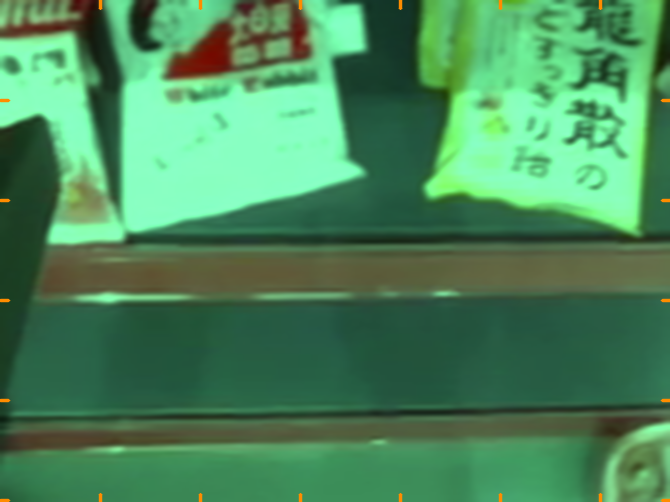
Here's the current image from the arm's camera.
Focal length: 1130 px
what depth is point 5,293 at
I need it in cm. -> 11.2 centimetres.
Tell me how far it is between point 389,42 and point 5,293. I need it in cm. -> 61.7 centimetres.
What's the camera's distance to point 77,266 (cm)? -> 67.6 centimetres.
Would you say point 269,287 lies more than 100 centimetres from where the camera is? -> No.
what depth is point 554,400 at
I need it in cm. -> 106.1 centimetres.
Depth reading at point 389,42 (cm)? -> 70.9 centimetres.
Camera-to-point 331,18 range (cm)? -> 67.8 centimetres.
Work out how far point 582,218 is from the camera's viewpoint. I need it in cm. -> 68.4 centimetres.
